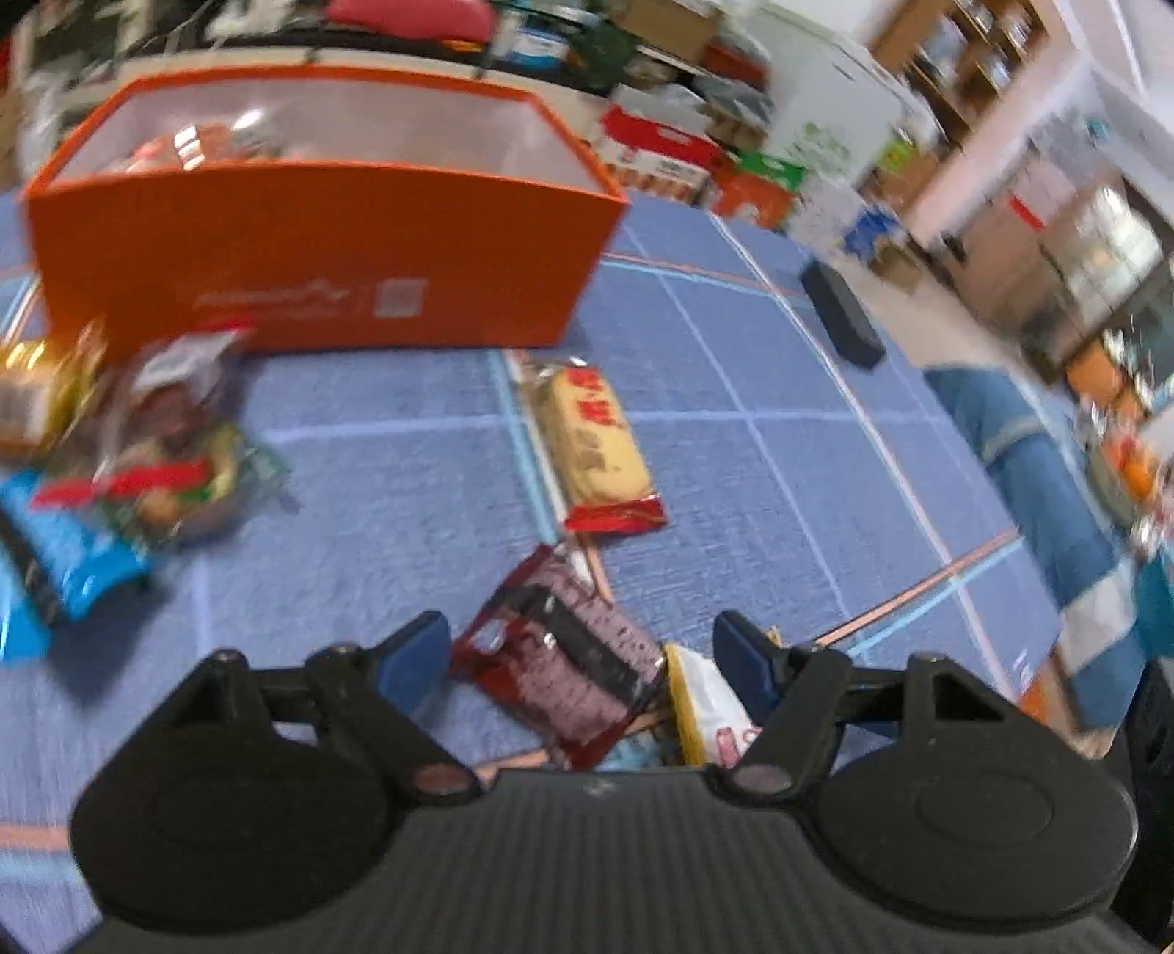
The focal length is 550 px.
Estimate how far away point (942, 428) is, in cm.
54.3
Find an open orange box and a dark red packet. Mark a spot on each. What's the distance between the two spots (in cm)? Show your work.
Open orange box: at (323, 257), depth ≈ 20.0 cm
Dark red packet: at (566, 668), depth ≈ 18.1 cm
Difference across the image ≈ 19.5 cm
Depth difference = 20.0 - 18.1 = 1.9 cm
Distance = √(difference across the image² + depth difference²) = √(19.5² + 1.9²) = 19.6 cm
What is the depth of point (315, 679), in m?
0.08
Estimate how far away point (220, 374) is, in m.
0.18
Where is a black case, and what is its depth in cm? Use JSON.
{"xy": [841, 312], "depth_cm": 51.0}
